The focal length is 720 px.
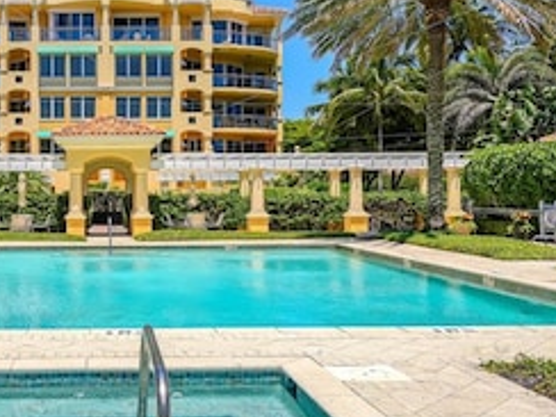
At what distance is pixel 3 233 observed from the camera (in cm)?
2349

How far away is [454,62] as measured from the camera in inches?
1743

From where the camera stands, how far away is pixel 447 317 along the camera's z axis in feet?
41.2

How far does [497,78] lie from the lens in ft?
126

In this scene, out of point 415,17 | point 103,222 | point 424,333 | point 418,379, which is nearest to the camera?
point 418,379

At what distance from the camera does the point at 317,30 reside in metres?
23.0

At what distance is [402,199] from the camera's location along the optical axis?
28795 millimetres

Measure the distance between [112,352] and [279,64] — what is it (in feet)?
150

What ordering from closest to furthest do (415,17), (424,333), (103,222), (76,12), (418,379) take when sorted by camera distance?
(418,379)
(424,333)
(415,17)
(103,222)
(76,12)

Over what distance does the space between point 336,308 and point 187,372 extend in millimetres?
6490

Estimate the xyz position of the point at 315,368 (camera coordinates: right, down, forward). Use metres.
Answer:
(0.31, 1.53, 7.37)

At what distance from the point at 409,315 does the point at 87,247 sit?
12.0 meters

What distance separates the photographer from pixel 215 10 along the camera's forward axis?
48.4 m

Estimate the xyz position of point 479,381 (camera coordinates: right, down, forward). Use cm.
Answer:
(177, 157, 738)

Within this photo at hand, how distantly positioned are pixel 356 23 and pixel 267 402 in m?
18.3

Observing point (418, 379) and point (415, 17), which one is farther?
point (415, 17)

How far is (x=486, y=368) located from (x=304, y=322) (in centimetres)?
413

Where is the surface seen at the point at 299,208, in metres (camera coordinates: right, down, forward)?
(0.66, -0.04, 28.05)

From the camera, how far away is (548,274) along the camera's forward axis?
15.3 meters

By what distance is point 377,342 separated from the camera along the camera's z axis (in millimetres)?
8988

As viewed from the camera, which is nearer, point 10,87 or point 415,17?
point 415,17

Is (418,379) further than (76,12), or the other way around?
(76,12)

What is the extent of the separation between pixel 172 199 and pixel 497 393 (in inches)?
840
